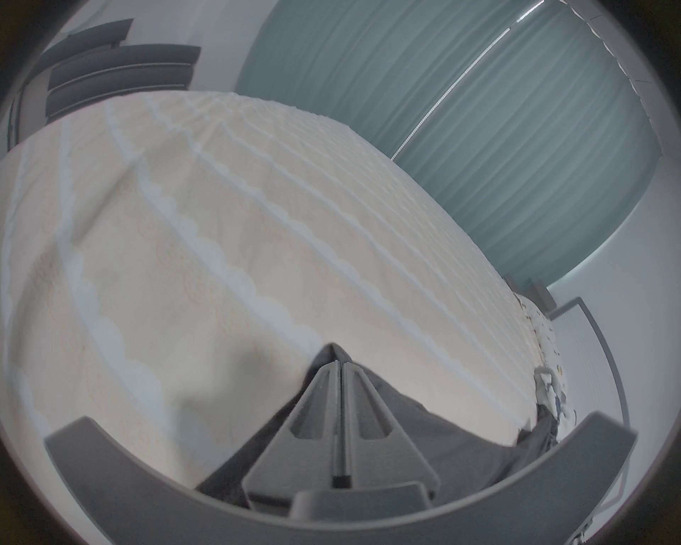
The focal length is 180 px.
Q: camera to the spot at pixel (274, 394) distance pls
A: Approx. 83 millimeters
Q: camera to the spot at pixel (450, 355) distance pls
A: Approx. 186 millimeters
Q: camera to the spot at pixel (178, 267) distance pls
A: Approx. 89 millimeters
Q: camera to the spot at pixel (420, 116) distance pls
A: Approx. 905 millimeters
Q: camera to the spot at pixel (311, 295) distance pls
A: Approx. 133 millimeters
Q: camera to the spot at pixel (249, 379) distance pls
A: Approx. 81 millimeters
